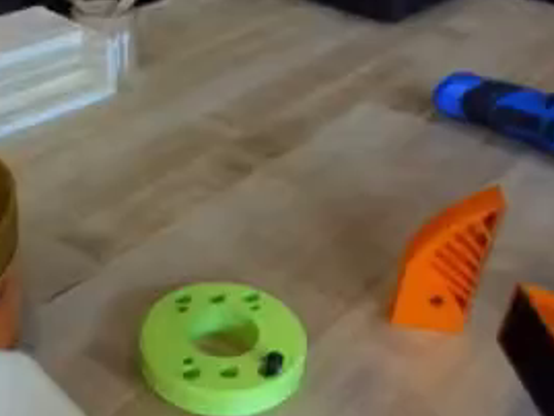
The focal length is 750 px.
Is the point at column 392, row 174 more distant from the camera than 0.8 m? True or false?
False
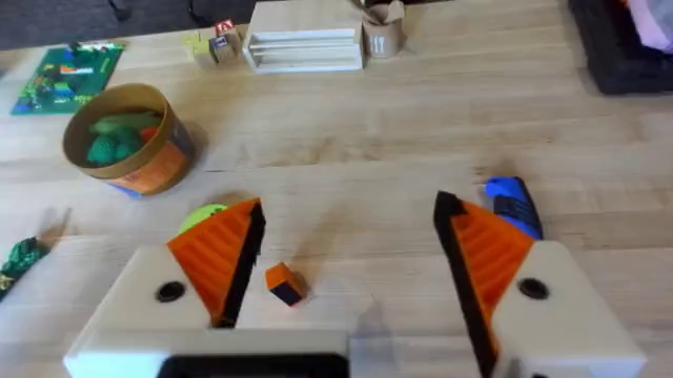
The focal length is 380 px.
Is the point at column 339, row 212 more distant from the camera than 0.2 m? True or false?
True
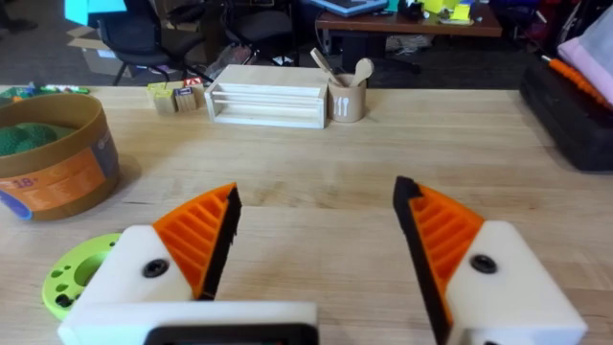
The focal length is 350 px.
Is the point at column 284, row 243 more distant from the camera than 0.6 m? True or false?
False
